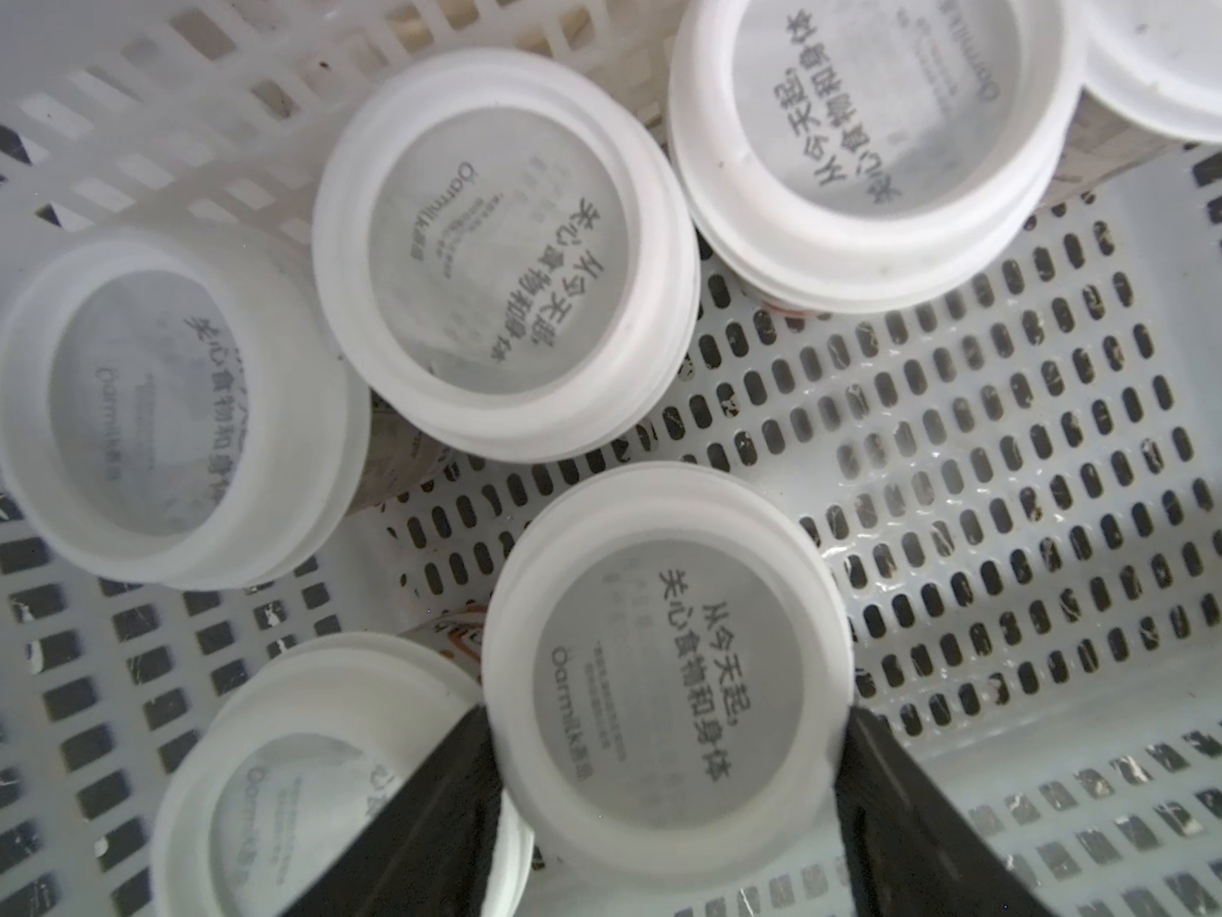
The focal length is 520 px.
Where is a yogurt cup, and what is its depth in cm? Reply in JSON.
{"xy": [505, 248], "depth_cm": 9.8}
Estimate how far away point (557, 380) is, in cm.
9.1
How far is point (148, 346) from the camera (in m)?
0.105
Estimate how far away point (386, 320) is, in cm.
9.4
